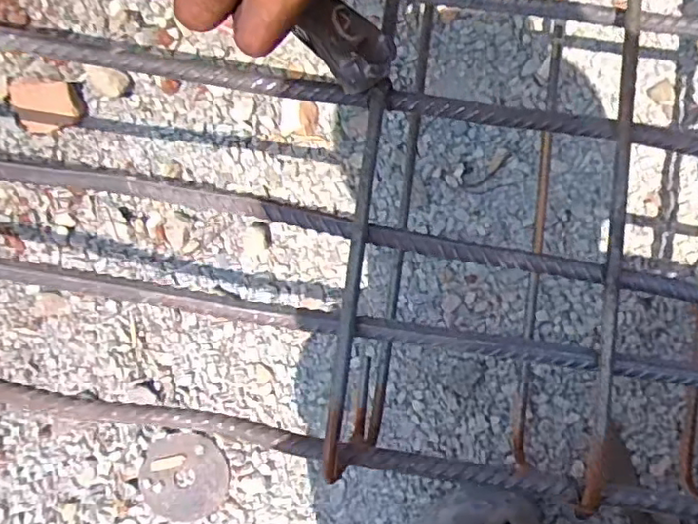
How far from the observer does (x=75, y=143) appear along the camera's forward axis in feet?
1.569

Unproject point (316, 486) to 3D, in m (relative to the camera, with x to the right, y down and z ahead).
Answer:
(-0.025, 0.176, 0.474)

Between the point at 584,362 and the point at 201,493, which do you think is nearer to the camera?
the point at 584,362

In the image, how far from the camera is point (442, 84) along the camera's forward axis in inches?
18.77

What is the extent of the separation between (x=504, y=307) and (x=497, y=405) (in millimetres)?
77

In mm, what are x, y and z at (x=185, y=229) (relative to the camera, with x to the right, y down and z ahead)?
(-126, -25, 470)

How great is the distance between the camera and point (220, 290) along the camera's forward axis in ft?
1.566

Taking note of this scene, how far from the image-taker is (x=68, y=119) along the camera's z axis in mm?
469

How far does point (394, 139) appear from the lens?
0.469 meters

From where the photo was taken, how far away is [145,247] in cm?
47.5

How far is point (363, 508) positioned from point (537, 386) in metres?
0.168

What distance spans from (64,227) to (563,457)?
0.430 meters

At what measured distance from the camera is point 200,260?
47.6 cm

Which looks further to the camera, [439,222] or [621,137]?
[439,222]

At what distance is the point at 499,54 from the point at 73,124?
0.338 m

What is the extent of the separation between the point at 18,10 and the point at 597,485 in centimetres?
51.9

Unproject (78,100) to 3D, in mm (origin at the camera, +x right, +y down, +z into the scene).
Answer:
(-206, -123, 465)

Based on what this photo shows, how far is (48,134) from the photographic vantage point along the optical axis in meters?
0.473

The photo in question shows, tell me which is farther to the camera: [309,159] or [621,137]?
[309,159]

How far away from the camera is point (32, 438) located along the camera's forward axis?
0.472m

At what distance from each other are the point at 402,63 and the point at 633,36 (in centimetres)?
21.6
